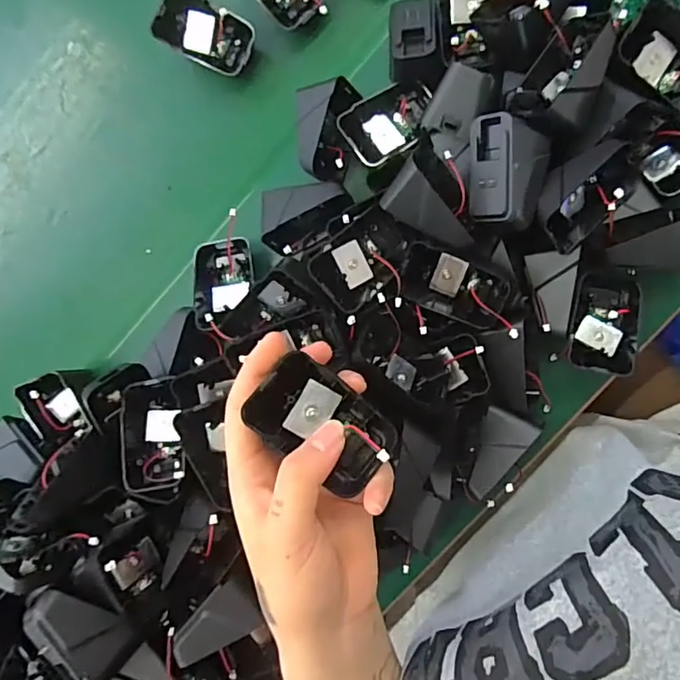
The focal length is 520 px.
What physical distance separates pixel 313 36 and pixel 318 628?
0.407m

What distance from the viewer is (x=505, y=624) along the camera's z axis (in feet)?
0.817

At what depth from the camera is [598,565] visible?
233 millimetres

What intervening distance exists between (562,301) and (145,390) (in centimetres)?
28.5

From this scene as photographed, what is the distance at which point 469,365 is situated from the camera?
35.8 cm

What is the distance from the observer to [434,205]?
30.0cm

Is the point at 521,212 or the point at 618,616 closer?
the point at 618,616

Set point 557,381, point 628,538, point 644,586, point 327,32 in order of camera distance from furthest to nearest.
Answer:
point 327,32, point 557,381, point 628,538, point 644,586

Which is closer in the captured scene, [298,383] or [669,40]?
[298,383]

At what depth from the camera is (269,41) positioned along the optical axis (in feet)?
1.355

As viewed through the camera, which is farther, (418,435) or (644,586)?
(418,435)

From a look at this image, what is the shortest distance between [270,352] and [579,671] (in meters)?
0.191

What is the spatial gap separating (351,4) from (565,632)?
44.1 centimetres

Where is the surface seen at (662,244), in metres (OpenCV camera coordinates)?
(0.215, -0.063, 0.316)

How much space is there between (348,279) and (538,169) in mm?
137

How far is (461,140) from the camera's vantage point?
1.067 feet

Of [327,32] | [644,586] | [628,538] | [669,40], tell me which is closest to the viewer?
[644,586]

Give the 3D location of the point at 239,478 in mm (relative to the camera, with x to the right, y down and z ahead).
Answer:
(-47, 67, 263)

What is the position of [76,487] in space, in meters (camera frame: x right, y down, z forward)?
(-0.173, 0.098, 0.376)

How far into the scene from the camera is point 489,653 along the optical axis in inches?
9.49

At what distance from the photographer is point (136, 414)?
36.8cm

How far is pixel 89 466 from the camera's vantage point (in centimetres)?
38.7

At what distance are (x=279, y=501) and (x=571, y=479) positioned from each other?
0.742 ft
